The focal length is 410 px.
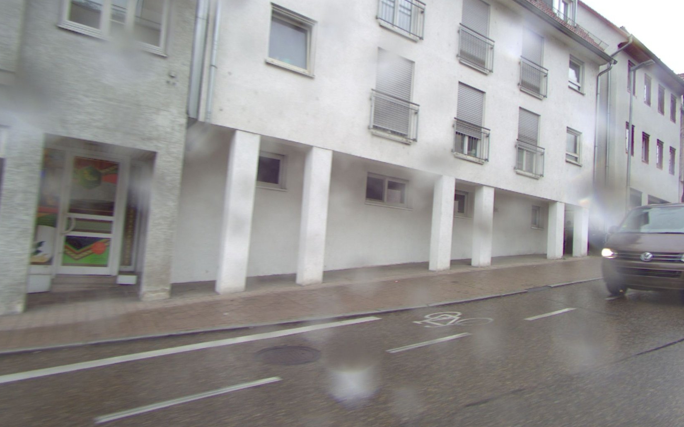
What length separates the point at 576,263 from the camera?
13565mm

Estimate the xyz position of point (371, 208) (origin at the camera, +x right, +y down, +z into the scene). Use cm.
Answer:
(89, -14, 1242)

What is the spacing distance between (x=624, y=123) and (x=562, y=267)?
9691 mm

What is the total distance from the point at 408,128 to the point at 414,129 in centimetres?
16

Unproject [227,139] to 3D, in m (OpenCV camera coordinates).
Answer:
(-2.41, -1.49, 8.43)

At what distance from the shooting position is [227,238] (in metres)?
8.15

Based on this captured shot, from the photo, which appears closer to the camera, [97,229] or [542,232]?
[97,229]

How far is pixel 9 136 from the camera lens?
6.15 m

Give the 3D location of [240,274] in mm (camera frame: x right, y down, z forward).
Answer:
(-2103, 1197, 8337)

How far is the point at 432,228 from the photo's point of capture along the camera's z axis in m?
11.9

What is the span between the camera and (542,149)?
1501 centimetres

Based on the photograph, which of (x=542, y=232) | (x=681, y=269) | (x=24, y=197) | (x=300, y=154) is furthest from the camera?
(x=542, y=232)

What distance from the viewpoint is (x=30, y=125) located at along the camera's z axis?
6.31 meters

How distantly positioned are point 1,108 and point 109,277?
389cm

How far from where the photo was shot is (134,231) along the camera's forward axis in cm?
933

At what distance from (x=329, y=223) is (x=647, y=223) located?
783 cm

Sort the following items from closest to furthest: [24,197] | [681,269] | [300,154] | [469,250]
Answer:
[24,197], [681,269], [300,154], [469,250]

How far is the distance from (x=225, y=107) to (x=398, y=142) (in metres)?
4.73

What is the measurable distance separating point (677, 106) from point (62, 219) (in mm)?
29720

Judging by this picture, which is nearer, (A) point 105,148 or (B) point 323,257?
(A) point 105,148

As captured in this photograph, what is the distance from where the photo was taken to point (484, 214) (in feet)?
43.0

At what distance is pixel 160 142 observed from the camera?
7395 mm

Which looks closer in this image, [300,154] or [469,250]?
[300,154]
